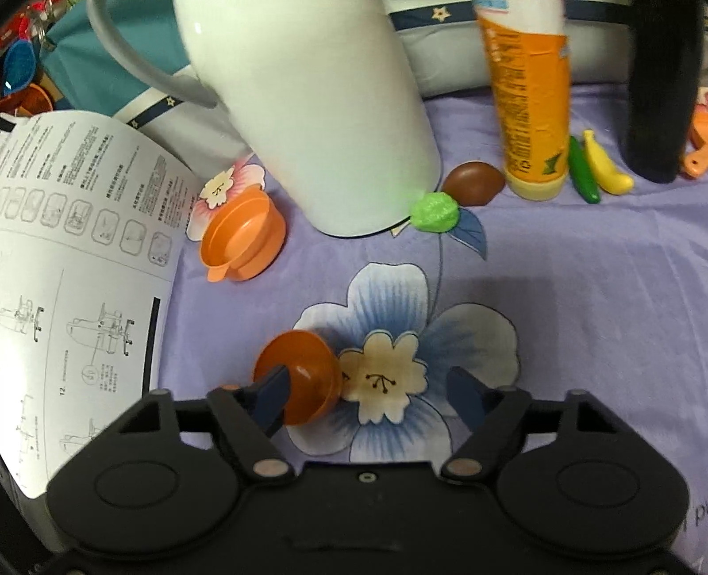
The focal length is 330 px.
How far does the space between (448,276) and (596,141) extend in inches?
8.06

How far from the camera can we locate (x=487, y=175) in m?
0.236

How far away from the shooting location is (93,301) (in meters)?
0.276

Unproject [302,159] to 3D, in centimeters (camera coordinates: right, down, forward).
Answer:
(-4.5, -9.3, 21.5)

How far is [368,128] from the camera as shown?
0.200 meters

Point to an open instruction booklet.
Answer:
(67, 248)

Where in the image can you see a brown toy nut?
(474, 184)

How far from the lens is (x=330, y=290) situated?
26.7cm

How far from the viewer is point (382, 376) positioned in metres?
0.218

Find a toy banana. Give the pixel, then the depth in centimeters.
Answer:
(604, 164), 20.0 centimeters

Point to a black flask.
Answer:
(659, 89)

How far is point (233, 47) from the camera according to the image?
0.438 ft

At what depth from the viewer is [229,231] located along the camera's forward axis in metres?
0.340

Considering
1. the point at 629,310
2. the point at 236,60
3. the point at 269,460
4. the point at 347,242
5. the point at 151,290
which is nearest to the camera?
the point at 269,460

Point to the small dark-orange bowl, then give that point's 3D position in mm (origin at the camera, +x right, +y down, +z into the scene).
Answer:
(299, 376), at (-47, 60, 225)

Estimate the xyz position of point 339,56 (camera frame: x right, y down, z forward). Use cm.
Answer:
(-1.6, -13.6, 15.4)

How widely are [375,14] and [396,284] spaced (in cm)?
19.3

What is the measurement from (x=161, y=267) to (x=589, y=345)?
1.465 feet

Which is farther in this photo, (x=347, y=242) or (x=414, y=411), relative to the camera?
(x=347, y=242)

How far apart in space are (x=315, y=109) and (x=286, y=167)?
0.059 metres

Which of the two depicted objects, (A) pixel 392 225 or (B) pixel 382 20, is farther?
(A) pixel 392 225

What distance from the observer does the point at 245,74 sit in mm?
149

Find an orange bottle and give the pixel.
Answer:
(531,97)
